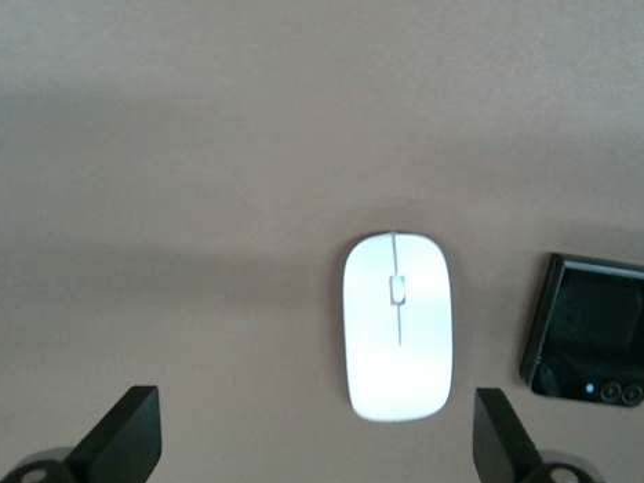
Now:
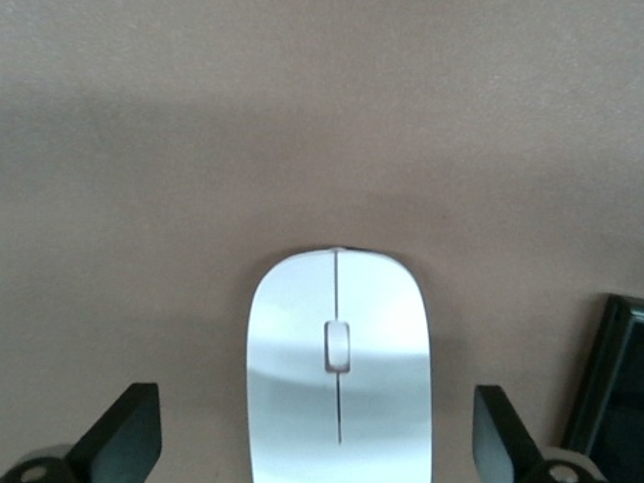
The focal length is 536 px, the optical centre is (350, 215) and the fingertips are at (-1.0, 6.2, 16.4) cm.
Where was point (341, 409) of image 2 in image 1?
[401, 325]
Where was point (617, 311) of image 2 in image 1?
[556, 263]
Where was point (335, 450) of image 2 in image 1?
[397, 349]
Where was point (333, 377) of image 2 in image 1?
[395, 308]
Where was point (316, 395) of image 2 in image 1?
[385, 319]
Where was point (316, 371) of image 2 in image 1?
[385, 305]
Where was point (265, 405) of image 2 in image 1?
[356, 324]
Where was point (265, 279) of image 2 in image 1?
[353, 253]
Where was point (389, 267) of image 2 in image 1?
[425, 242]
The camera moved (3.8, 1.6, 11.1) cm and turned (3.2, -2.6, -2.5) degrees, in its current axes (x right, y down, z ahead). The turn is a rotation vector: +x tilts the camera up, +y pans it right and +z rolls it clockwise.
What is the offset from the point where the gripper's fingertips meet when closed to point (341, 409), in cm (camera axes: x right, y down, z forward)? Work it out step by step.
Same point in image 1: (401, 325)
Lens distortion: small
With the camera's turn undone = (401, 325) rotated by (-3.2, 2.6, 2.5) degrees = (421, 360)
Parallax in x = 421 - 341 = 80 px
Pixels from centre = 421 - 350 = 71 px
Depth = (focal length * move right - pixels from centre * move ahead) / parallax = (536 * 3.8 - 71 * 11.1) / 80 = (2036.8 - 788.1) / 80 = 1248.7 / 80 = 15.6 cm
Right of the camera = (x - centre x) * depth / focal length = (341 - 350) * 15.6 / 536 = -0.3 cm
Down from the camera = (y - centre y) * depth / focal length = (409 - 215) * 15.6 / 536 = 5.6 cm
Offset = (right, down, depth) - fingertips = (-0.3, 5.6, 15.6) - (-1.0, 6.2, 16.4) = (0.7, -0.6, -0.8) cm
Between the fingers? yes
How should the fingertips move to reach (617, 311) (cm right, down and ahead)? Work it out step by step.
Same point in image 1: (556, 263)
Lens distortion: small
With the camera's turn undone = (556, 263) rotated by (-3.2, 2.6, 2.5) degrees = (583, 304)
Parallax in x = 583 - 617 = -34 px
Pixels from centre = 583 - 350 = 233 px
Depth = (focal length * move right - pixels from centre * move ahead) / parallax = (536 * 3.8 - 233 * 11.1) / (-34) = (2036.8 - 2586.3) / (-34) = -549.5 / (-34) = 16.2 cm
Right of the camera = (x - centre x) * depth / focal length = (617 - 350) * 16.2 / 536 = 8.1 cm
Down from the camera = (y - centre y) * depth / focal length = (311 - 215) * 16.2 / 536 = 2.9 cm
Offset = (right, down, depth) - fingertips = (8.1, 2.9, 16.2) - (-1.0, 6.2, 16.4) = (9.1, -3.3, -0.2) cm
Between the fingers? no
